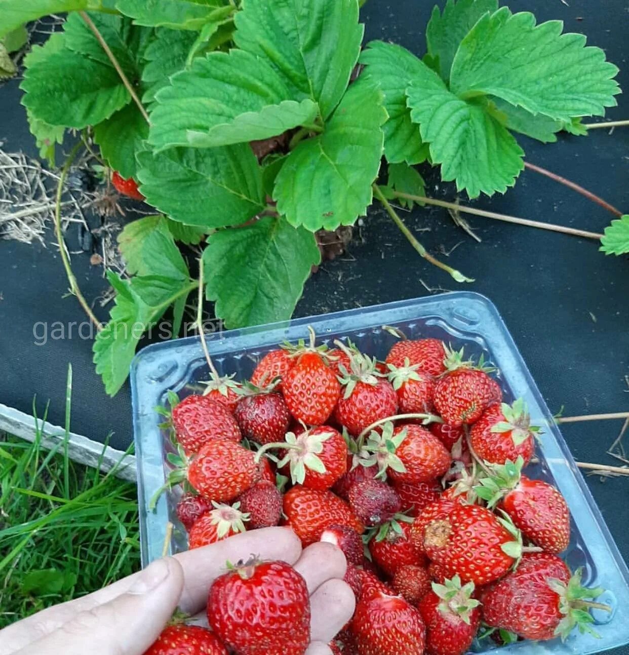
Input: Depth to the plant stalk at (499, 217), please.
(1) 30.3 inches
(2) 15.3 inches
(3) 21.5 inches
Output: (3) 21.5 inches
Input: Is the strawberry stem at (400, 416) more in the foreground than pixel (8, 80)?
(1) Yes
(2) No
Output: (1) Yes
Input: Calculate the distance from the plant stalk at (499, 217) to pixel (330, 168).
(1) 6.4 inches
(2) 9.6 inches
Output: (1) 6.4 inches
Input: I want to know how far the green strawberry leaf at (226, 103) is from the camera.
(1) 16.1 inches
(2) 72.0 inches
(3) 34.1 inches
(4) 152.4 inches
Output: (1) 16.1 inches
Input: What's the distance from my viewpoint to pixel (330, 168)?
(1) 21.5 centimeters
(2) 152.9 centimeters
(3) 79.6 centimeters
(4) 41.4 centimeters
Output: (4) 41.4 centimeters
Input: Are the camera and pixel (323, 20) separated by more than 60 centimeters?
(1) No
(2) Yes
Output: (1) No
